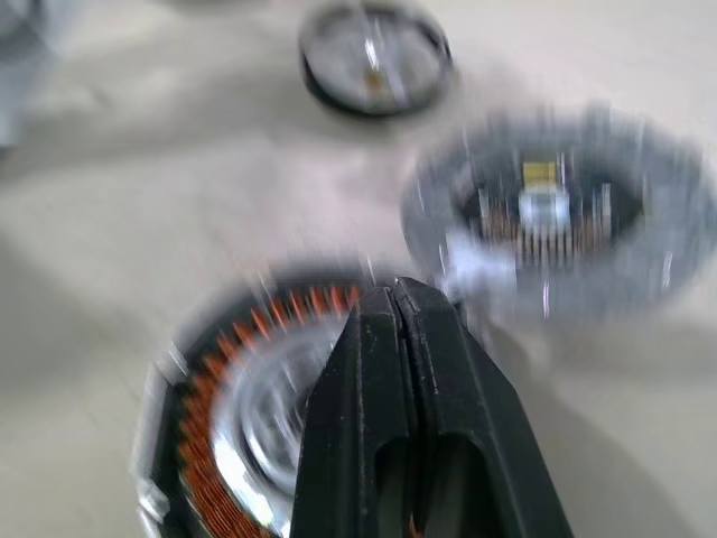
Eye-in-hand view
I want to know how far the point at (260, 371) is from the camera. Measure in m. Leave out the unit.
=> 0.124
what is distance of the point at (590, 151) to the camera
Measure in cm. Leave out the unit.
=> 15.3
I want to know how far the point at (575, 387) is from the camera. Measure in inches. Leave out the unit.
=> 5.5
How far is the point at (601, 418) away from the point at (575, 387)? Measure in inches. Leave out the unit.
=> 0.4
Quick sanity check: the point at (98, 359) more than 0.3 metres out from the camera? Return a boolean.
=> false
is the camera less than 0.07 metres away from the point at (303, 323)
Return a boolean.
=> false
